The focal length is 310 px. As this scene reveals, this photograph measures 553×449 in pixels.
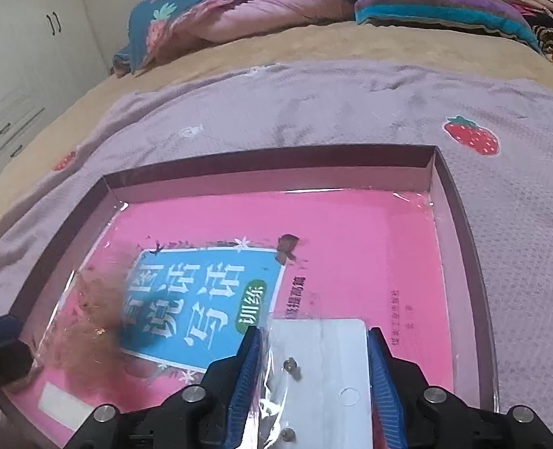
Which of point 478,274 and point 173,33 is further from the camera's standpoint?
point 173,33

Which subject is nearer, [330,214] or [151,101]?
[330,214]

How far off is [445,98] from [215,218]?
0.30 m

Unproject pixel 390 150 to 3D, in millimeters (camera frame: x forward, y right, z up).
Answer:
(199, 77, 53)

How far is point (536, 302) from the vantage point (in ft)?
0.39

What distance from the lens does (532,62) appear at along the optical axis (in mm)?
457

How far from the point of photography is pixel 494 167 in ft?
0.66

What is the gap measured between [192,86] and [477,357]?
551 mm

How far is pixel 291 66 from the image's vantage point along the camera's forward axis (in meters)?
0.46

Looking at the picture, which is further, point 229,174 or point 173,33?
point 173,33

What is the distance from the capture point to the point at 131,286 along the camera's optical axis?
0.20 m

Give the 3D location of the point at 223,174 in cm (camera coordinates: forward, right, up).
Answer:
(24.6, -4.4, 4.1)

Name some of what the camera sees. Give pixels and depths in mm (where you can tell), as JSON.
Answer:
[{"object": "shallow mauve box", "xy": [466, 251], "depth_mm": 129}, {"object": "clear bag", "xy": [321, 396]}, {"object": "pink book", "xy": [355, 251], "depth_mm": 181}]

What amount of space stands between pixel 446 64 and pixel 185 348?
1.894 ft

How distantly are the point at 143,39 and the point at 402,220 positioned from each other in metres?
1.29

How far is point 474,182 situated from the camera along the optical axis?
195 mm

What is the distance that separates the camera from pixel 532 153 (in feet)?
0.68

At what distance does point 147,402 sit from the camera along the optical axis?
138mm
